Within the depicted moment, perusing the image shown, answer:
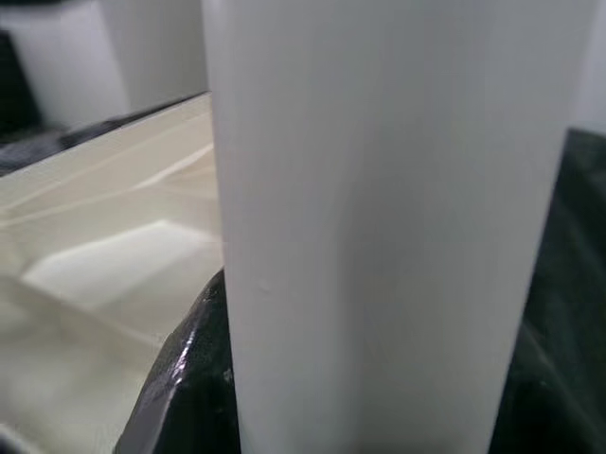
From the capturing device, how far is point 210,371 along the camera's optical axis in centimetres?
5.9

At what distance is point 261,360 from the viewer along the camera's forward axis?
0.06m

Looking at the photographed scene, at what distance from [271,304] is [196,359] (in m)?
0.02

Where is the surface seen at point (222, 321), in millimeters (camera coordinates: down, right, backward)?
(17, -13, -64)

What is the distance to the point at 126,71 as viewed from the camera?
0.82 m

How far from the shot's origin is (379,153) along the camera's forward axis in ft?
0.16

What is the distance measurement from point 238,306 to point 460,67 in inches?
1.72

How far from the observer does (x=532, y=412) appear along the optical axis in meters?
0.06

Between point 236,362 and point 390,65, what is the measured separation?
0.05 metres

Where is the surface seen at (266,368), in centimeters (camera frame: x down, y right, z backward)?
(2.2, -0.5, -5.7)

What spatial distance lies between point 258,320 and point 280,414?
0.02 metres

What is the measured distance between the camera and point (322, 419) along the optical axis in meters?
0.06

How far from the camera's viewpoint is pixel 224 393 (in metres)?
0.06

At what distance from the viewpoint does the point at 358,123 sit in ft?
0.15

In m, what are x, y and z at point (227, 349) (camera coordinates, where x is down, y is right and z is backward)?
(0.020, -0.012, -0.061)

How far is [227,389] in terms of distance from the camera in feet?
0.20

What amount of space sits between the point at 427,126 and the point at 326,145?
0.041 feet
